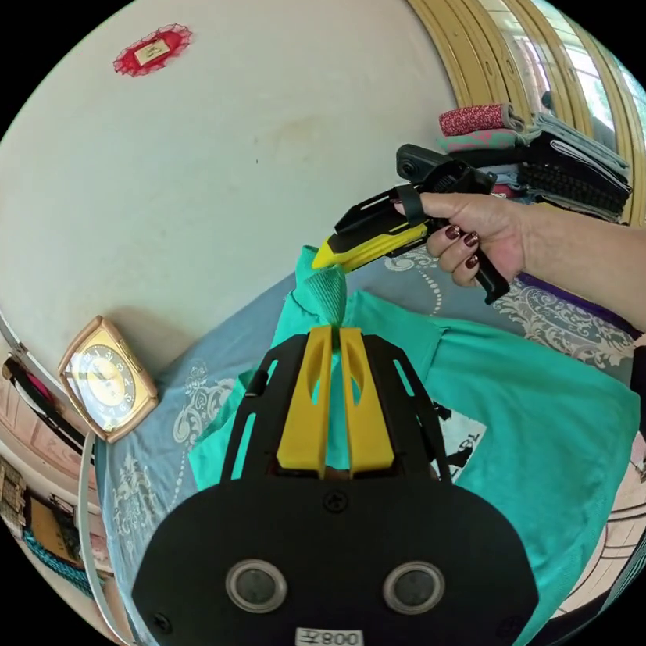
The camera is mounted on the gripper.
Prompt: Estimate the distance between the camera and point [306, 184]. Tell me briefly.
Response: 0.816 m or so.

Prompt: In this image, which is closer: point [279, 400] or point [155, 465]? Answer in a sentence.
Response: Point [279, 400] is closer.

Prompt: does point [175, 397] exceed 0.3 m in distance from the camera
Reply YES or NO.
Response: YES

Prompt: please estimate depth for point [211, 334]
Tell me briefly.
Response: About 0.834 m.

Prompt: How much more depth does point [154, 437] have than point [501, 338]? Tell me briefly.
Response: Roughly 0.197 m.

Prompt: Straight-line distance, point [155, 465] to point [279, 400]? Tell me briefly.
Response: Around 0.759 m.

